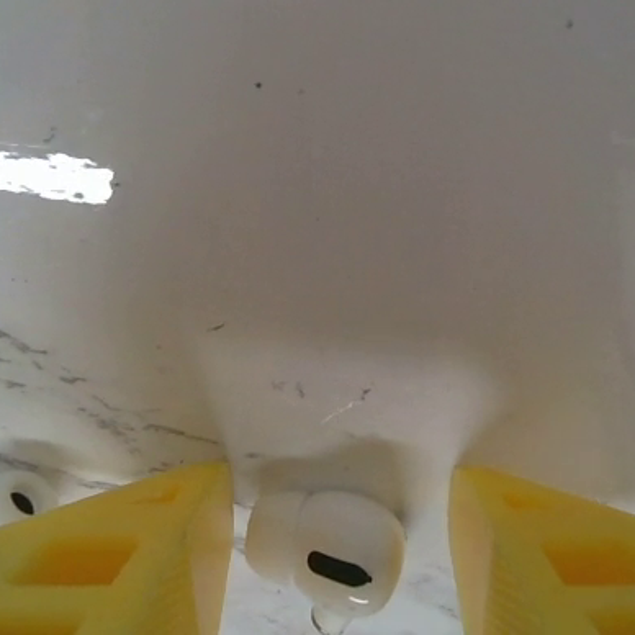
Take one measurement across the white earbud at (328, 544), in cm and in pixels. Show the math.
Actual size ~ 2.2 cm
Endpoints: (269, 490), (389, 601)
Size in pixels = sqrt((389 - 269)**2 + (601 - 490)**2) = 163 px
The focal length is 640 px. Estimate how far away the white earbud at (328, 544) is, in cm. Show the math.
Distance = focal length * actual size / size in pixels = 640 * 2.2 / 163 = 8.6 cm
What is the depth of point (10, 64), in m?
0.06
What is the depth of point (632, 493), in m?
0.09
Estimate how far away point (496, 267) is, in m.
0.07
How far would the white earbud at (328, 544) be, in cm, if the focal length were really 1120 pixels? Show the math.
Distance = focal length * actual size / size in pixels = 1120 * 2.2 / 163 = 15.1 cm
